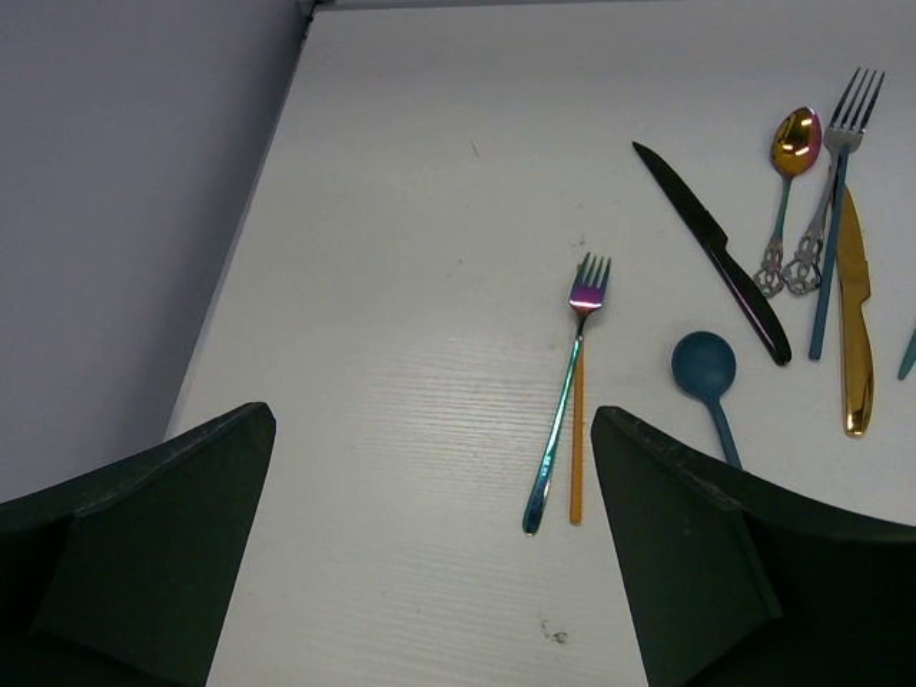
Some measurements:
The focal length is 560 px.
Q: Cropping away the half of the image without the dark blue spoon @ <704, 365>, which half would be kept, right or left?
[a] right [b] left
A: [a] right
Q: Suppose the fork @ <587, 294> stays put and the gold knife @ <850, 249> is blown toward it. Would the gold knife @ <850, 249> drift to the right in the photo?
[a] no [b] yes
A: [a] no
Q: A guess about which side of the gold knife @ <850, 249> the dark blue spoon @ <704, 365> is on turned out correct. Which side was guessed, left or right?
[a] left [b] right
A: [a] left
